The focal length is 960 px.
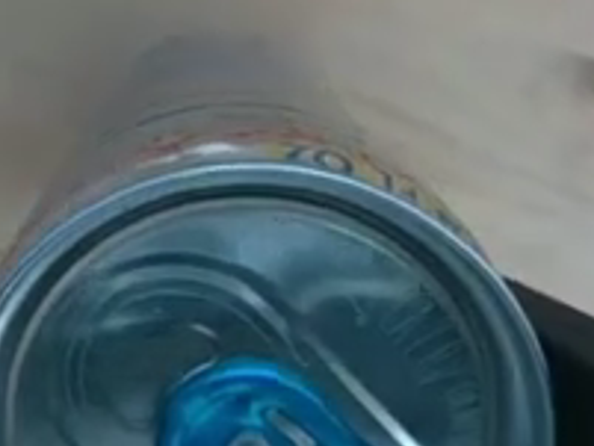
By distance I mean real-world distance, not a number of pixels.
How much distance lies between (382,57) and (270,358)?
0.462ft

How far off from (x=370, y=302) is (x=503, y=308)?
0.01 m

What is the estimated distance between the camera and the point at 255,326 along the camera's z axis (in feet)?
0.29

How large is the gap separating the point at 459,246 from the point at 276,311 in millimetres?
17

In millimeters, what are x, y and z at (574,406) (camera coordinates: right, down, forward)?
(24, 16, 90)

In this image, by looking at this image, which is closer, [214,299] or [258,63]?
[214,299]

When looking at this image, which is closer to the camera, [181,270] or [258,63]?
[181,270]

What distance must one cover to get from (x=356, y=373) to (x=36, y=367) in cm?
2.9

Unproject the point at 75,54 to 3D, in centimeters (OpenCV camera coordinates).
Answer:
(-5.0, -3.8, 20.9)

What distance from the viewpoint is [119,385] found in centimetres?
8.7

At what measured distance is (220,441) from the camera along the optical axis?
0.283 ft

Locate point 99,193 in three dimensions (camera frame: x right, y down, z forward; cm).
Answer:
(-1.7, -0.2, 8.0)

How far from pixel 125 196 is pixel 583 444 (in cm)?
4.6

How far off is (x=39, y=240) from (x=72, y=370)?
0.044ft

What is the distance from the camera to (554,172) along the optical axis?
0.745 feet

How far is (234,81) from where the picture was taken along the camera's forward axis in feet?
0.70

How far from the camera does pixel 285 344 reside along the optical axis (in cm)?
8.8

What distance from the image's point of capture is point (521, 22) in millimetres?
220

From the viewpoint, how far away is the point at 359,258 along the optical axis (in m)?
0.09

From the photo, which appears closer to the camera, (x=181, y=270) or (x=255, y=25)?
(x=181, y=270)

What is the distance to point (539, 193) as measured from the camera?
0.746 ft
